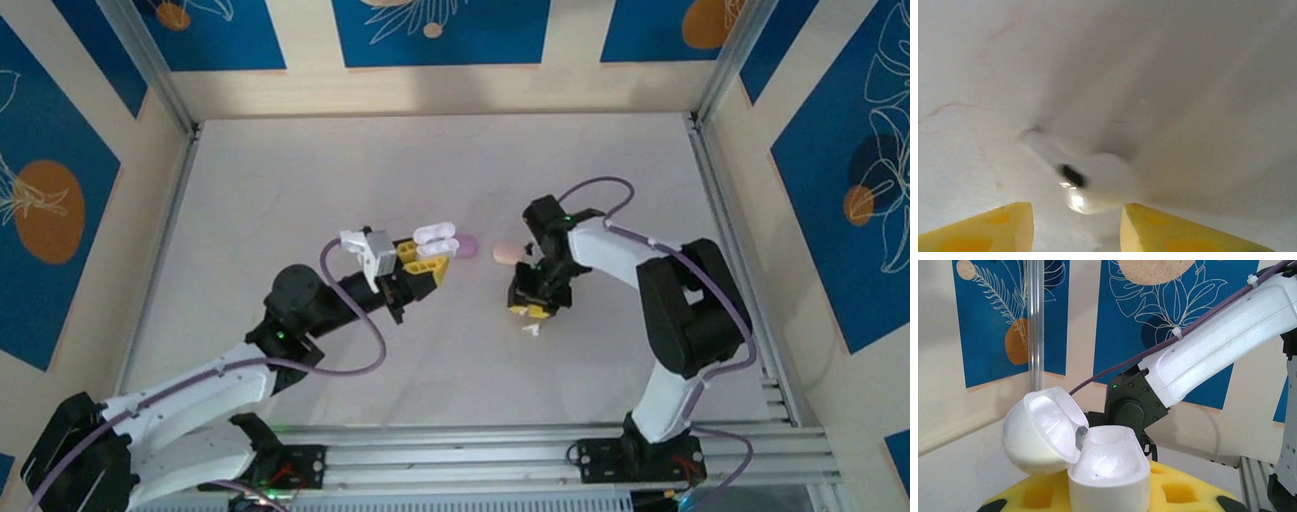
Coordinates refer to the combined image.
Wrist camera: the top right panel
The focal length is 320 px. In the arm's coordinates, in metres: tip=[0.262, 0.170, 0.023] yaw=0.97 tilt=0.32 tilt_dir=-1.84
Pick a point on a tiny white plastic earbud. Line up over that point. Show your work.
Tiny white plastic earbud: at (1088, 178)
Where the gripper would land: (1082, 201)
Offset right in the image ≈ 0.001 m
Offset up in the image ≈ 0.009 m
Image right, in the arm's axes = (cos(yaw), sin(yaw)) = (cos(0.97), sin(0.97)) = (0.565, 0.825)
Image up, in the arm's axes = (-sin(yaw), cos(yaw)) = (-0.825, 0.565)
Move = offset right · image right + offset up · image up = 0.001 · (0.565, 0.825) + 0.009 · (-0.825, 0.565) = (-0.007, 0.006) m
Goal = tip + move = (0.262, 0.170) + (-0.007, 0.006) = (0.255, 0.176) m
Distance to move = √((-0.007)² + 0.006²) = 0.009 m
Lined up already (within 0.02 m)? 0.009 < 0.02, so yes
